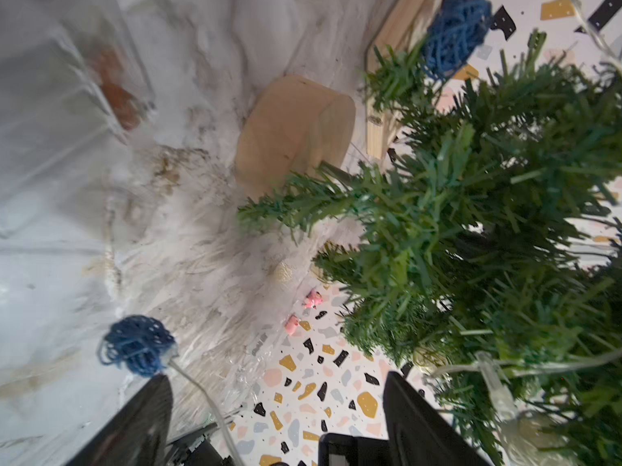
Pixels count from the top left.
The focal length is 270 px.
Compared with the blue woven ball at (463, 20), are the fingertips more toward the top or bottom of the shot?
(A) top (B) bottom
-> B
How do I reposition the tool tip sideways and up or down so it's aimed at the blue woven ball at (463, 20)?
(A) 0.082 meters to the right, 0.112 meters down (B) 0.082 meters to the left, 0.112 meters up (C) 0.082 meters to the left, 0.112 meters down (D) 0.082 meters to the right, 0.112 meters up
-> D
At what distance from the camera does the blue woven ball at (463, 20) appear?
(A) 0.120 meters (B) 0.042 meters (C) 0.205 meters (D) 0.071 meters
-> A
